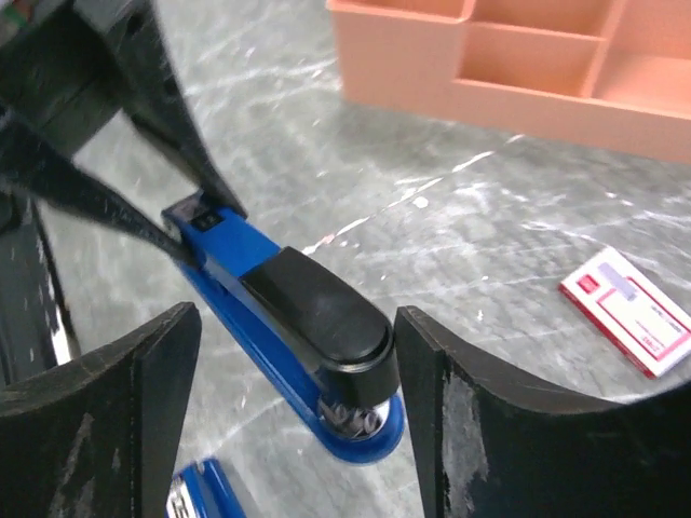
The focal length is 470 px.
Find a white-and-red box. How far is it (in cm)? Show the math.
Location: (648, 326)
Edge pixels: (607, 337), (657, 287)
Apparent size = √((657 - 607)² + (337 - 287)²) = 71 px
True size ≈ 4.1 cm
Depth = focal length · true size / apparent size = 470 · 4.1 / 71 = 27.1 cm
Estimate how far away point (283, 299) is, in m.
0.166
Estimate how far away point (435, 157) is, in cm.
33.4
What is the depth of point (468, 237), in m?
0.307
